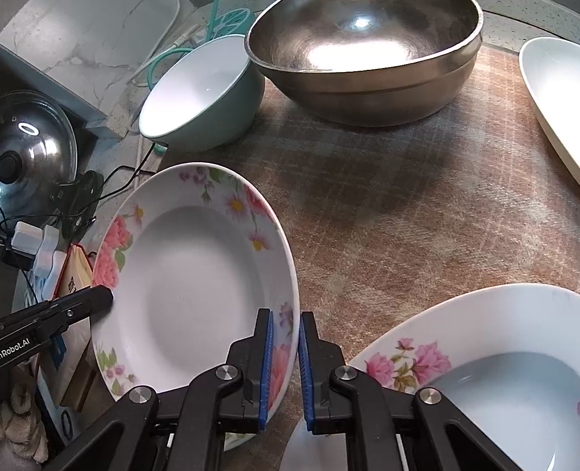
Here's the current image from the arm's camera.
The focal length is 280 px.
(1) Tell me the distance from the viewpoint to the surface at <284, 421>. I need it in cm.
Solution: 13.5
(2) Can you tell how far the surface at <103, 222> is from the camera, in cm?
Solution: 33.3
(3) Tell me if the surface at <74, 366> is nearer to the camera than 13 cm.
Solution: Nope.
